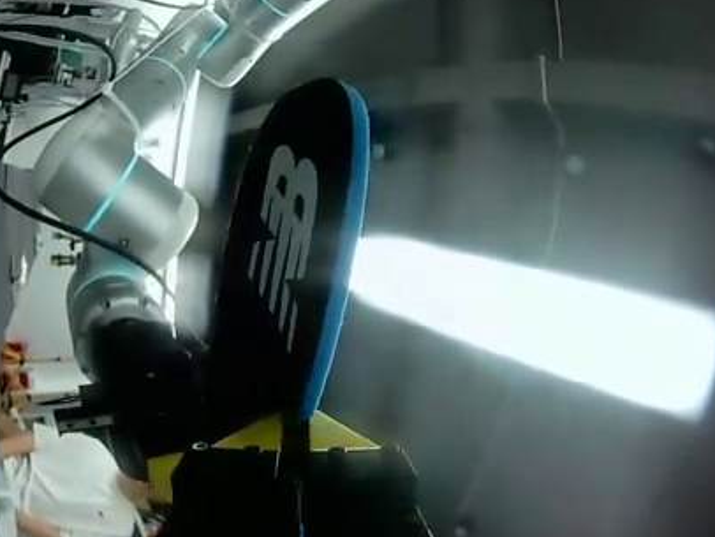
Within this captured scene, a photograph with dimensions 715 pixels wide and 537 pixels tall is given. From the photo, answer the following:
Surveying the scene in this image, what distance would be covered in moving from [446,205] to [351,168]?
2496 mm

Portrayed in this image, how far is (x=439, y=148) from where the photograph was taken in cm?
249.9

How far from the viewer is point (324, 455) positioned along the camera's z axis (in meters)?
0.09

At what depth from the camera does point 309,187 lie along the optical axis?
116mm

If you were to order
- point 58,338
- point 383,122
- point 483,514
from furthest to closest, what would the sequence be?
point 58,338, point 383,122, point 483,514

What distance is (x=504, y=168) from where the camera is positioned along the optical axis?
2145 mm

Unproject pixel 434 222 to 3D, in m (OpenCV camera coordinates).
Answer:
(0.541, -0.319, 2.570)

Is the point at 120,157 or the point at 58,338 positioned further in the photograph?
the point at 58,338

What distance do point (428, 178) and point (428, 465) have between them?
84.20 inches

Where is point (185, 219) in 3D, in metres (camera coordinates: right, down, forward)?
(-0.172, -0.051, 0.347)

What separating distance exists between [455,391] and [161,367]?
2.52 m

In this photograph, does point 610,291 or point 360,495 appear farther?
point 610,291

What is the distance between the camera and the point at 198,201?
4.43 metres

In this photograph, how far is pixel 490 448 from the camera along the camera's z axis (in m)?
2.19

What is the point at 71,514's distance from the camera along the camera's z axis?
76.3 centimetres

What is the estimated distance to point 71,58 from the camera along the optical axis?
2.07 meters

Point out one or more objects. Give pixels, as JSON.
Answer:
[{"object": "insole", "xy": [286, 259]}]

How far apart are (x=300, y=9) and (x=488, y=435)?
2506 millimetres
